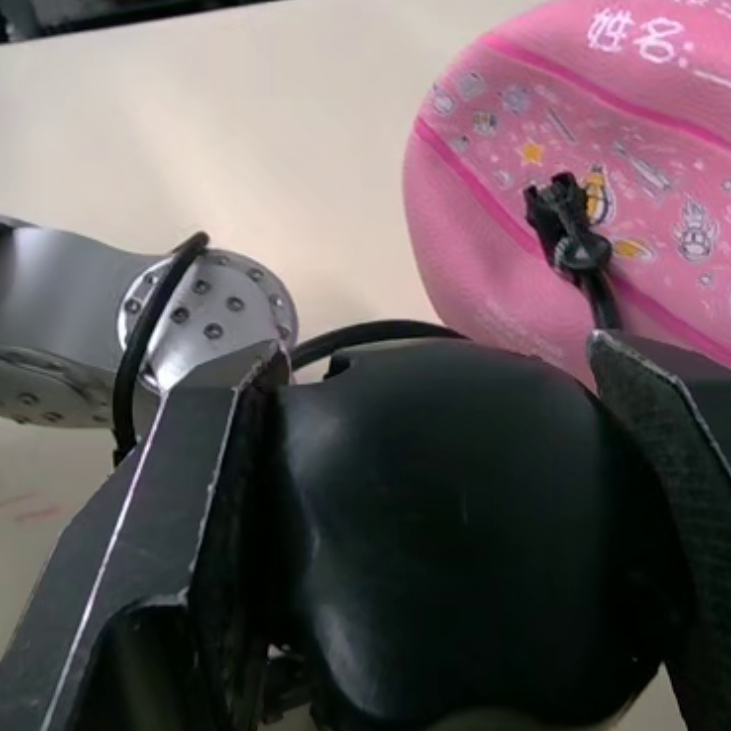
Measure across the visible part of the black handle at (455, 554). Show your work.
Physical size ≈ 3.7 cm
Edge pixels: (280, 572), (675, 532)
Size in pixels = sqrt((675 - 280)^2 + (572 - 532)^2) = 397 px
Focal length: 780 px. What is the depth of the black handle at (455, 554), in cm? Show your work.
Distance = focal length * physical size / size in pixels = 780 * 3.7 / 397 = 7.3 cm
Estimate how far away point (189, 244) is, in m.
0.256
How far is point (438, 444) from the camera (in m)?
0.074
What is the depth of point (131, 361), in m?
0.232
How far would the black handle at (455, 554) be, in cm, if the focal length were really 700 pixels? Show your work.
Distance = focal length * physical size / size in pixels = 700 * 3.7 / 397 = 6.5 cm
